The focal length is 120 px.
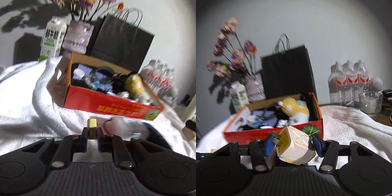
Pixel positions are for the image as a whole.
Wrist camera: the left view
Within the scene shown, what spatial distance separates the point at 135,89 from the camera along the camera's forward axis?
0.40 m

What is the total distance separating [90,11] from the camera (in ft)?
1.28

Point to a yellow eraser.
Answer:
(91, 125)

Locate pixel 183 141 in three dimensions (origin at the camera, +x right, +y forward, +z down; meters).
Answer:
(0.342, 0.352, 0.168)

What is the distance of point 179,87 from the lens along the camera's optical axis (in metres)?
0.73

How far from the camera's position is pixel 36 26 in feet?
1.74

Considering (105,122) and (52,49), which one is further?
(52,49)

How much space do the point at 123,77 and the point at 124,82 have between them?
6.5 centimetres

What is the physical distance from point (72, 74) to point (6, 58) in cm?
62.9

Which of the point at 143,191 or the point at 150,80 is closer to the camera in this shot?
the point at 143,191

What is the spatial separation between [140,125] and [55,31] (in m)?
0.47

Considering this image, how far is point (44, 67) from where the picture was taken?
33.3cm

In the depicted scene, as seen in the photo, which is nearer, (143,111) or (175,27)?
(143,111)

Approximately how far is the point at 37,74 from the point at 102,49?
331 mm

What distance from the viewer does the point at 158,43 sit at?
22.97 inches

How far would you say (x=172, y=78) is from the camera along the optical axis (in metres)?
0.67

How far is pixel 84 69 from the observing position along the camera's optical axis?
0.43 m

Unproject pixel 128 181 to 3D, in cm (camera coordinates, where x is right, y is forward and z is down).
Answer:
(1.5, 4.5, 4.0)
